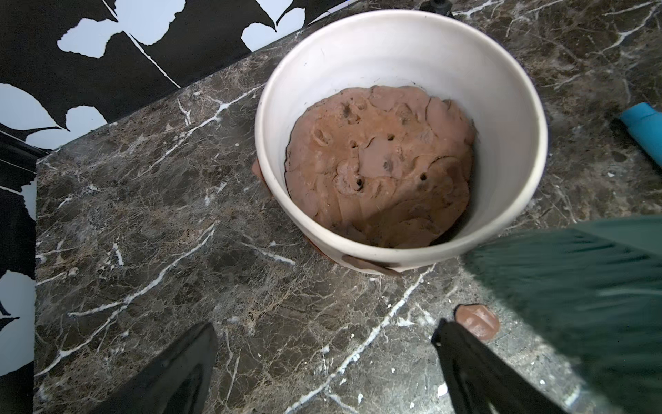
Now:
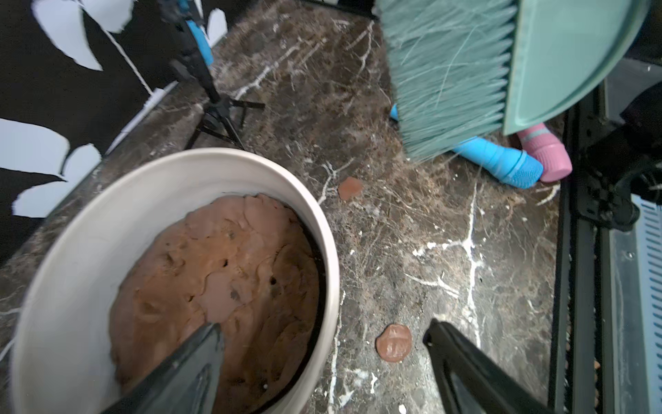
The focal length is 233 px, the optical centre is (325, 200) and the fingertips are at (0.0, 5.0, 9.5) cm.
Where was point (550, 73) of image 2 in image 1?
out of view
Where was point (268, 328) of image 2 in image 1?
[402, 208]
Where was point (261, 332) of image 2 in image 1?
[395, 207]
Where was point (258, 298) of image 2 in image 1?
[404, 182]
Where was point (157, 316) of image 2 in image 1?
[324, 144]
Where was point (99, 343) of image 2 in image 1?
[286, 135]
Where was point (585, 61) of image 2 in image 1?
out of view
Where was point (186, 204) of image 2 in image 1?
[378, 76]
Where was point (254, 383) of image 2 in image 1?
[368, 239]
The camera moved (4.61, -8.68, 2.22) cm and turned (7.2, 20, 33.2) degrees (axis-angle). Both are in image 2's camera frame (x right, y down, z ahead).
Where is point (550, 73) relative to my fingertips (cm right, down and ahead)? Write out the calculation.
Match in image 1: out of view, so can't triangulate
Depth by eye ≈ 12.6 cm
Right of the camera ≈ 12.3 cm
Down from the camera ≈ -6.4 cm
From the fingertips = (right, down, depth) - fingertips = (12.3, -6.4, 12.6) - (0.0, 5.0, 9.5) = (12.3, -11.4, 3.1) cm
Would the fingertips close on that exact spot? no
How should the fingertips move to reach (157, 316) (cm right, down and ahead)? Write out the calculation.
Match in image 1: (324, 144)
Lens distortion: small, but non-square pixels can throw off triangulation
Depth by eye ≈ 19.7 cm
Right of the camera ≈ -14.2 cm
Down from the camera ≈ 9.3 cm
From the fingertips = (right, down, depth) - fingertips = (-14.2, 9.3, 19.7) - (0.0, 5.0, 9.5) = (-14.2, 4.3, 10.2) cm
Would the fingertips close on that exact spot? no
